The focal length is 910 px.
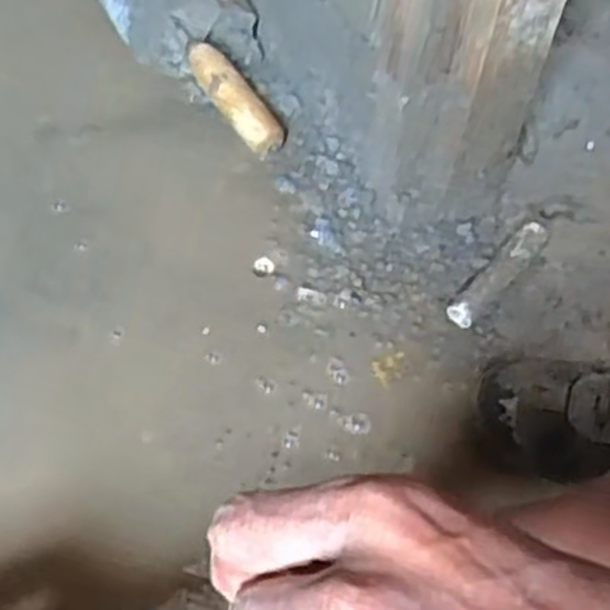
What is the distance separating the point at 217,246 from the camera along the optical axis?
77.0cm

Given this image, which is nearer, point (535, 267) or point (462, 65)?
point (462, 65)

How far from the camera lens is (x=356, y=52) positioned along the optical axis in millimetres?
748

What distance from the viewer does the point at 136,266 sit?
2.453ft

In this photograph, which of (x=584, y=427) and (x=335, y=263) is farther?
(x=335, y=263)

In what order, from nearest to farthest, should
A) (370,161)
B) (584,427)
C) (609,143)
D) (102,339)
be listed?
(584,427)
(102,339)
(370,161)
(609,143)

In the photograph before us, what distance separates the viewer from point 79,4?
937mm

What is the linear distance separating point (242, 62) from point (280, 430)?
15.55 inches

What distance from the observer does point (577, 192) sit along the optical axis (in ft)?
2.73

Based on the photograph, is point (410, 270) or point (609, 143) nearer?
point (410, 270)

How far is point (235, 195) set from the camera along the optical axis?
808 mm

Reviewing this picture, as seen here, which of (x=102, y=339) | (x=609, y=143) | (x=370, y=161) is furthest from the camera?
(x=609, y=143)

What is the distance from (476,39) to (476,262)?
19.7 cm

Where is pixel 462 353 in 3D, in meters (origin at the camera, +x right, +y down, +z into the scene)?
(0.123, 0.038, 0.714)

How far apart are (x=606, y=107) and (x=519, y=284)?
10.41 inches

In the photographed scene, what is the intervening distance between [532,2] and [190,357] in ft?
1.15

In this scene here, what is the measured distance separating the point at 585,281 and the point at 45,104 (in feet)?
1.67

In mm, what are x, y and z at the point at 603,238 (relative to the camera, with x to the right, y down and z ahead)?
(259, -57, 799)

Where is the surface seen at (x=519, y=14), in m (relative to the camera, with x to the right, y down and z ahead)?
(0.146, -0.197, 0.629)

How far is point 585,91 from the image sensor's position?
0.93m

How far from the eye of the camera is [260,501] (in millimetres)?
217

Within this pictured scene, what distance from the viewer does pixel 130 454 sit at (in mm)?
646

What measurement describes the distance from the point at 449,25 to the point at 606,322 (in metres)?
0.27
